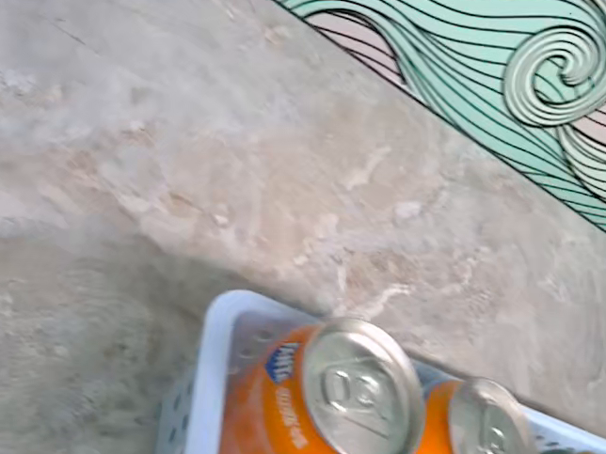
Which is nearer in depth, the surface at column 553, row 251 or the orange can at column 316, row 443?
The orange can at column 316, row 443
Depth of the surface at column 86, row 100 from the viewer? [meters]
Approx. 0.374 m
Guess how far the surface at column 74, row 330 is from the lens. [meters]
Approx. 0.300 m
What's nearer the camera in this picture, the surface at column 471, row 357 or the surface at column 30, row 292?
The surface at column 30, row 292
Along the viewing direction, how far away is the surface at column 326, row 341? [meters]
Approx. 0.224 m
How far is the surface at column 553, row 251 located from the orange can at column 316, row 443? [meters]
Approx. 0.471 m
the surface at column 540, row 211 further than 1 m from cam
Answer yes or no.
No
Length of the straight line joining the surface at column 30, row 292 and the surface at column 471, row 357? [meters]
Approx. 0.292 m
